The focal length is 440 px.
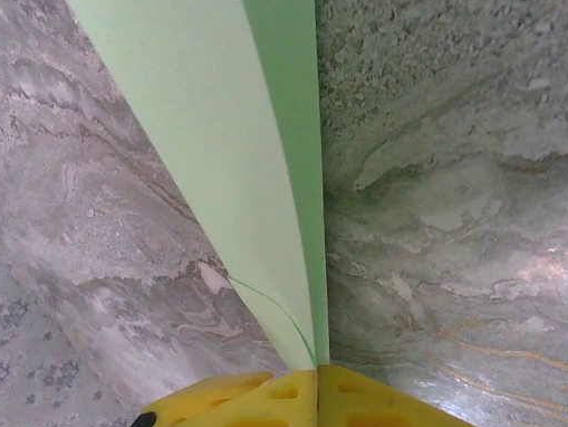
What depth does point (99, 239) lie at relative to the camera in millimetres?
283

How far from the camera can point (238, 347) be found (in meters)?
0.23

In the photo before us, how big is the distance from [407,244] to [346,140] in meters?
0.03

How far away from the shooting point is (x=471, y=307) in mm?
111

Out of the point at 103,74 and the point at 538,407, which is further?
the point at 103,74

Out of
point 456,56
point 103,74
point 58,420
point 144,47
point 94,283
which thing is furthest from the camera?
point 58,420

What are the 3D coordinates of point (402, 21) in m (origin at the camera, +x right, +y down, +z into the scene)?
(0.023, -0.038, 0.085)

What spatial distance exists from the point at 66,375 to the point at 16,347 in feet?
0.26

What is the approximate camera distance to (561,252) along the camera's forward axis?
8.7 centimetres

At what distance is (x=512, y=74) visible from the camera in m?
0.08

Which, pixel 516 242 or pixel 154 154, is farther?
pixel 154 154

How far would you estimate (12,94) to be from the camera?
24.2cm

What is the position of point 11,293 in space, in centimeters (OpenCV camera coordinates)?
(-39.1, 11.5, 64.6)

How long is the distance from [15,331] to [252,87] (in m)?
0.68

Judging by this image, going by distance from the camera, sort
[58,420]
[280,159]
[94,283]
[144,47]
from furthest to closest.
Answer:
[58,420] > [94,283] > [144,47] > [280,159]

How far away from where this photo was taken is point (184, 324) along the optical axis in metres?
0.27

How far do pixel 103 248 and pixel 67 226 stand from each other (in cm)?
4.5

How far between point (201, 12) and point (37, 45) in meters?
0.13

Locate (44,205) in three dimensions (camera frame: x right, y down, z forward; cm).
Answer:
(-17.2, -0.6, 32.2)

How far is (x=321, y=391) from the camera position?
0.08 m

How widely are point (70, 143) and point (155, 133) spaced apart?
3.75 inches

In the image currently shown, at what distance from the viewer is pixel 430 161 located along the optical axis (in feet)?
0.32

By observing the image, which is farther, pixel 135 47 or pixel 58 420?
pixel 58 420
